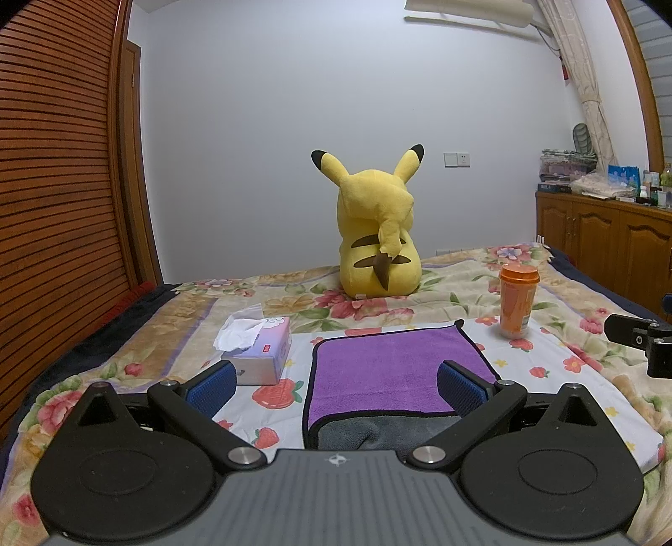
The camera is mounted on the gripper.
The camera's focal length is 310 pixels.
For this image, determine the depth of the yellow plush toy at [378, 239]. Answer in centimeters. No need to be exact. 82 centimeters.
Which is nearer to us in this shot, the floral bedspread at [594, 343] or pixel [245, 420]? Pixel [245, 420].
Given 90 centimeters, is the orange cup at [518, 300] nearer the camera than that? Yes.
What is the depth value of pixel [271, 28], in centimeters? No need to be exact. 138 centimeters.
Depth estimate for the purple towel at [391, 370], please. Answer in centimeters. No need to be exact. 48 centimeters.
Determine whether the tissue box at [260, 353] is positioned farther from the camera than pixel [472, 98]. No.
